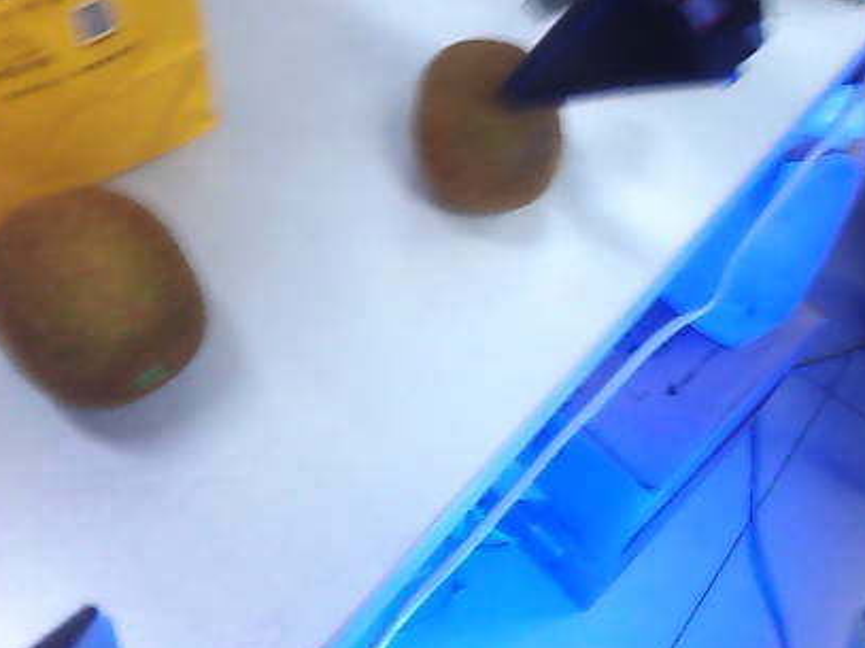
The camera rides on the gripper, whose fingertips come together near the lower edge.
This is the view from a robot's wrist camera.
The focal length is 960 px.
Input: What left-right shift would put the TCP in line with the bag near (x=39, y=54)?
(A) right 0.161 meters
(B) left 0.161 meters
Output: B
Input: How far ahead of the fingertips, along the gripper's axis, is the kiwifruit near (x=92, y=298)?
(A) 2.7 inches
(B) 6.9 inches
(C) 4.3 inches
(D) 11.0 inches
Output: B
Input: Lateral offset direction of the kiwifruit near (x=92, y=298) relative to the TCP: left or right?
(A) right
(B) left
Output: B
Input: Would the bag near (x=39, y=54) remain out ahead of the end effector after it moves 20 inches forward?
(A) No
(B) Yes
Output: A
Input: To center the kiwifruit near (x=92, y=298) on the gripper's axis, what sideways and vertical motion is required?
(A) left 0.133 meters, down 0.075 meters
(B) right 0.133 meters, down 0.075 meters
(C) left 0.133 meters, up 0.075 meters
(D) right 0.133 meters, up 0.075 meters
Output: A
